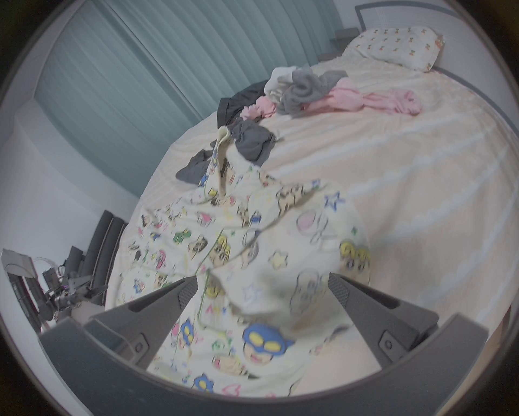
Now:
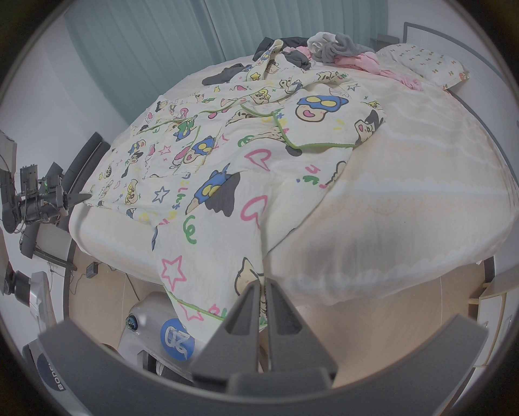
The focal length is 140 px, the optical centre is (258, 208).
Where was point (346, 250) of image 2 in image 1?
out of view
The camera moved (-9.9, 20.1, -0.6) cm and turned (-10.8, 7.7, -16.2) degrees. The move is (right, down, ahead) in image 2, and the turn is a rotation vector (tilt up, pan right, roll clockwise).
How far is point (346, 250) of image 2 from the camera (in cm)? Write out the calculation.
In image 1: out of view, so can't triangulate
Depth by eye ≈ 8.7 cm
